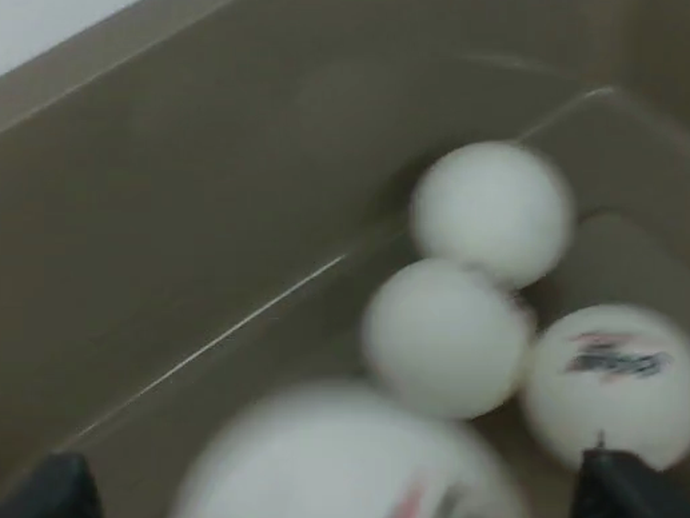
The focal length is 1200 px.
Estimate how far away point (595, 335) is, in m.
0.289
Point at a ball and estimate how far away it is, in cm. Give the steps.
Position in the image: (493, 198)
Edges: (421, 180), (570, 237)
Span in the image = √((570 - 421)² + (237 - 180)²) = 160 px
Real span ≈ 4.4 cm
Distance = focal length · real span / span in the image = 1200 · 4.4 / 160 = 33.0 cm
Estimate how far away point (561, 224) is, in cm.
32.8
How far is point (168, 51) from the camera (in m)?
0.256
